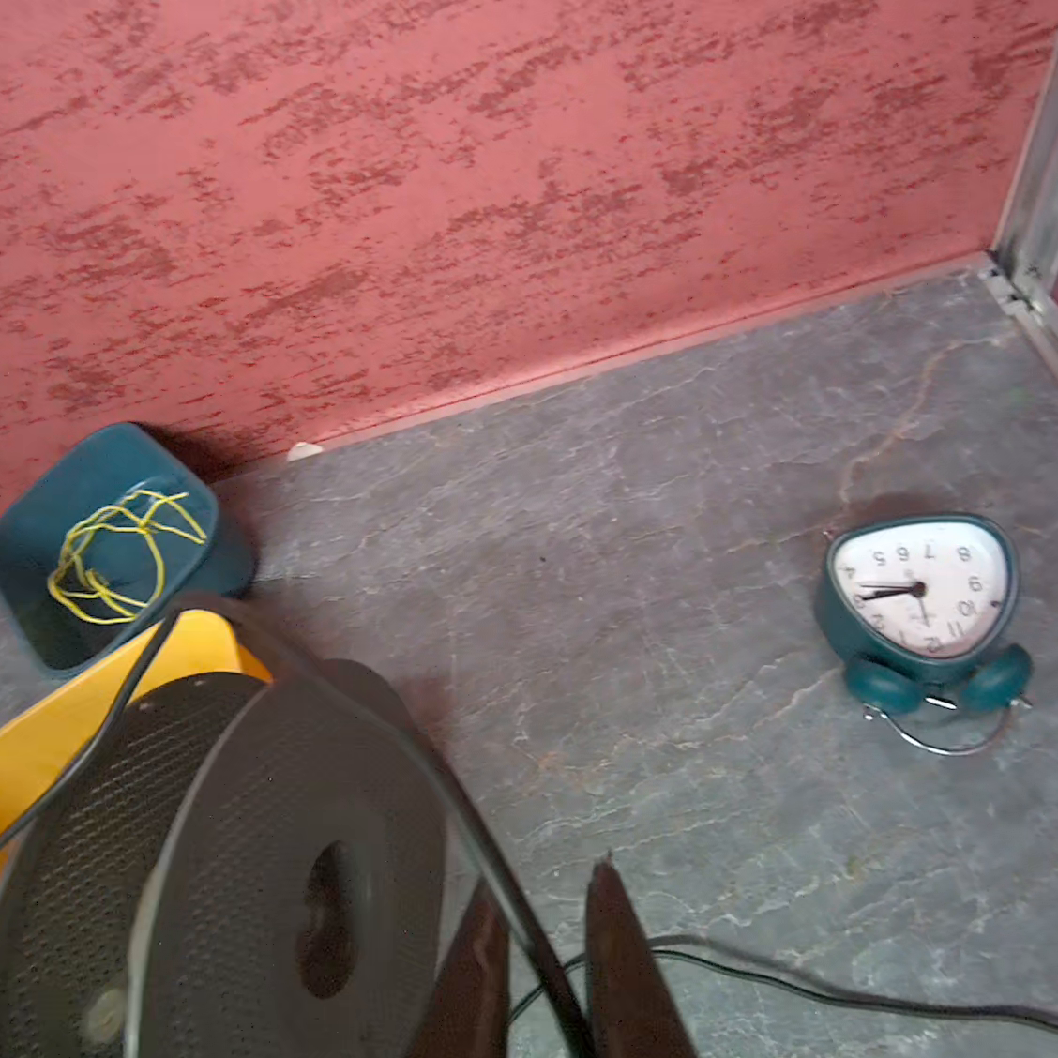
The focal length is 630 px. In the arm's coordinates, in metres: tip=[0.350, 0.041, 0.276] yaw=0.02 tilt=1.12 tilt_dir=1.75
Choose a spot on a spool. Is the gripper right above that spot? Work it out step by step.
Spool: pixel (232, 906)
Spot straight below the gripper: (701, 996)
Error right in the image ≈ -0.134 m
Error up in the image ≈ 0.020 m
Image right, in the arm's axes = (cos(yaw), sin(yaw)) = (cos(0.02), sin(0.02)) = (1.000, 0.020)
Image up, in the arm's axes = (-sin(yaw), cos(yaw)) = (-0.020, 1.000)
Move = error right * image right + error up * image up = -0.134 * (1.000, 0.020) + 0.020 * (-0.020, 1.000) = (-0.134, 0.017) m
New position = tip + move = (0.350, 0.041) + (-0.134, 0.017) = (0.216, 0.058) m
Length of the move = sqrt((-0.134)^2 + 0.017^2) = 0.135 m
Lined up (within 0.02 m)? 0.135 >= 0.02, so no
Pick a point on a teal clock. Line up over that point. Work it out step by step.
Teal clock: pixel (919, 589)
Spot straight below the gripper: (701, 996)
Error right in the image ≈ 0.136 m
Error up in the image ≈ 0.152 m
Image right, in the arm's axes = (cos(yaw), sin(yaw)) = (cos(0.02), sin(0.02)) = (1.000, 0.020)
Image up, in the arm's axes = (-sin(yaw), cos(yaw)) = (-0.020, 1.000)
Move = error right * image right + error up * image up = 0.136 * (1.000, 0.020) + 0.152 * (-0.020, 1.000) = (0.133, 0.155) m
New position = tip + move = (0.350, 0.041) + (0.133, 0.155) = (0.483, 0.196) m
Length of the move = sqrt(0.133^2 + 0.155^2) = 0.204 m
Lined up before the move (within 0.02 m)? 0.204 >= 0.02, so no
